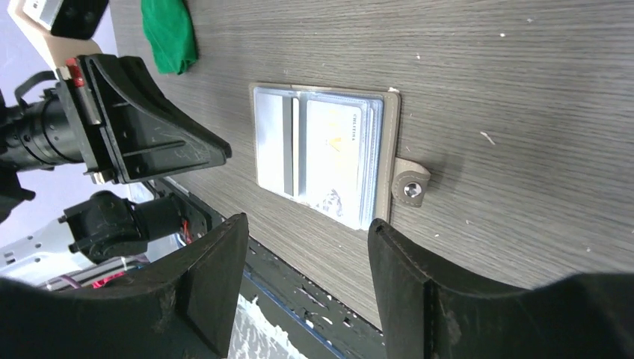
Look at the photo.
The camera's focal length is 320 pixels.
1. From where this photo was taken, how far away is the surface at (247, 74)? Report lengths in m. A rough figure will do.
Looks like 0.31 meters.
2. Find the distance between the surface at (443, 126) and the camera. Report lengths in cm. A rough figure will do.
Roughly 19 centimeters from the viewpoint.
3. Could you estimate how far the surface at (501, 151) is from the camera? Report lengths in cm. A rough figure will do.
Depth: 17 centimeters.
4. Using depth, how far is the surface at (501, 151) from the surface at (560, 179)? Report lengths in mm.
Straight line: 29 millimeters.
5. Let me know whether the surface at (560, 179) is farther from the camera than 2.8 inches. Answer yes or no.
yes
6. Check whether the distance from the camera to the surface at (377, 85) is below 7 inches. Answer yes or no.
no
